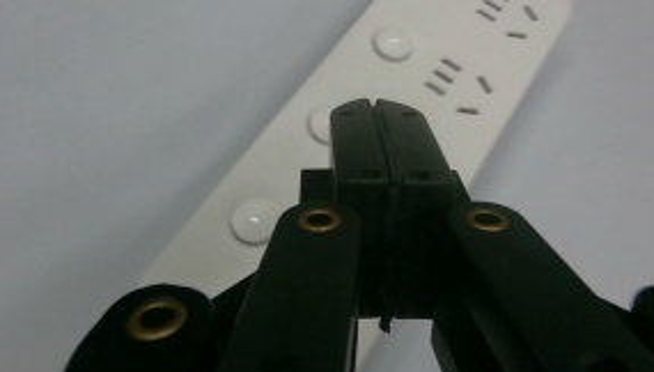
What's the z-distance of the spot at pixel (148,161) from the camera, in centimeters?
19.1cm
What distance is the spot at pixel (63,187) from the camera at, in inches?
7.3in
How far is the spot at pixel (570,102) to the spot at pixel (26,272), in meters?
0.229m
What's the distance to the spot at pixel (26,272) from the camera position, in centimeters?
17.4cm
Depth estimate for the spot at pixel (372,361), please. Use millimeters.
175mm
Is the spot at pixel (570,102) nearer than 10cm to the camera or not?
no
